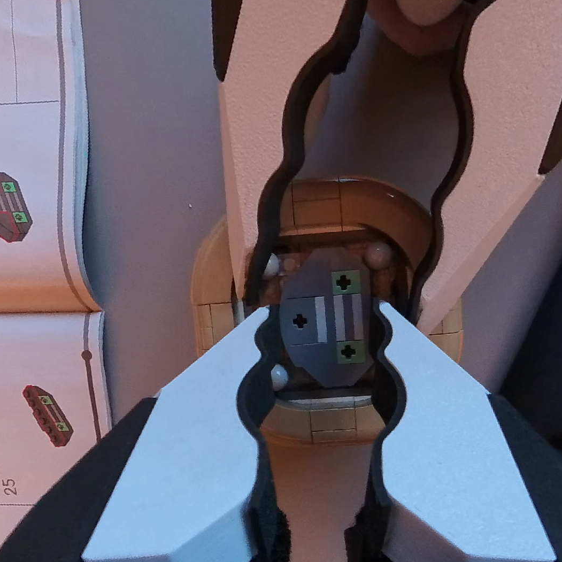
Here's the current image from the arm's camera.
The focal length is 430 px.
I need to know: is the desk located at [147, 67] over 50 centimetres from the camera? Answer: no
how far away is the grey insert located at [328, 326] from the camera in this shot
In cm, please. A rough figure will do. Spell it out. Answer: fifteen centimetres
What depth does the camera see the spot at pixel [455, 171] at (cm)? A rough figure will do. Spell it out. Answer: twelve centimetres
Give me the depth of the spot at pixel [480, 470]. In cm, please. A rough figure will do. Spell it out. Answer: seven centimetres
Tell me the distance between the camera and the spot at pixel [507, 345]. In cm, please. A rough figure will do. Spell it out. Answer: nineteen centimetres
